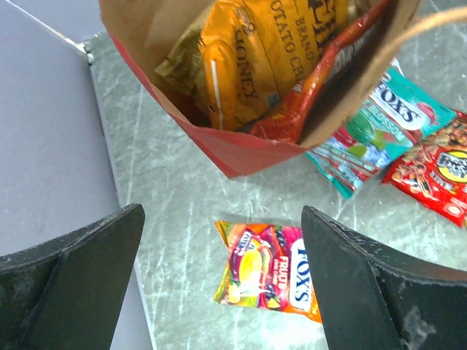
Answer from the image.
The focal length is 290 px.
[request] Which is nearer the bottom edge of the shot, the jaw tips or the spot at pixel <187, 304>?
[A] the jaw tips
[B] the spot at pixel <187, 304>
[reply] [B]
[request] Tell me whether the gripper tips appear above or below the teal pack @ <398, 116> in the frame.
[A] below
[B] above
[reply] [A]
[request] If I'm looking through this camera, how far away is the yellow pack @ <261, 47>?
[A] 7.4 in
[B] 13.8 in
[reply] [B]
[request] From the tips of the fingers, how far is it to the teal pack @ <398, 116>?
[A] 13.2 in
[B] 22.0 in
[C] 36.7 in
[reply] [A]
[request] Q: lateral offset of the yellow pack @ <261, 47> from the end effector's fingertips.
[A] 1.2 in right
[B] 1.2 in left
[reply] [A]
